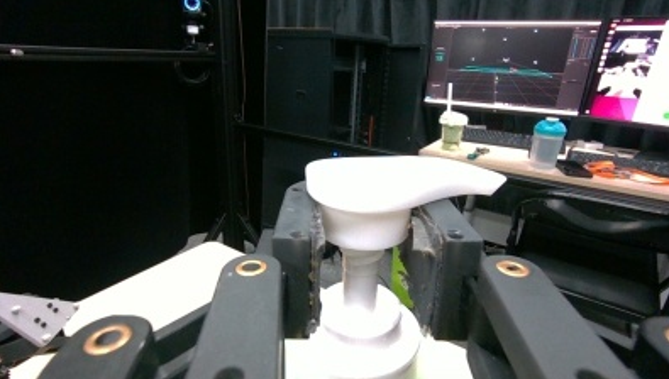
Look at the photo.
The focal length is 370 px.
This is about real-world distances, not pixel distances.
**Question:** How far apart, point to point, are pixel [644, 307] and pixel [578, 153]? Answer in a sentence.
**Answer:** Between pixel [644, 307] and pixel [578, 153], the distance is 0.52 meters.

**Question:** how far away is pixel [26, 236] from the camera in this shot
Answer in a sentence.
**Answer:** The distance between the lens and pixel [26, 236] is 1.19 meters.

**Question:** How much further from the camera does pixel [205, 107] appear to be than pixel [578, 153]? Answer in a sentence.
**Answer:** The front-to-back separation from pixel [578, 153] back to pixel [205, 107] is 0.40 meters.

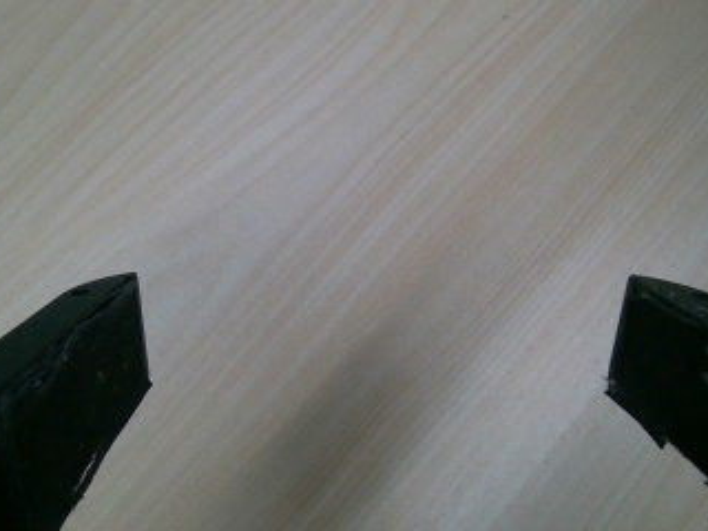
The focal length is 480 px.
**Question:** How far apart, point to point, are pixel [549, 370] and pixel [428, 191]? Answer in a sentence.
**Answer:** Between pixel [549, 370] and pixel [428, 191], the distance is 0.08 meters.

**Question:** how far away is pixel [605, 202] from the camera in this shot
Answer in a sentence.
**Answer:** The distance between the lens and pixel [605, 202] is 0.19 meters.

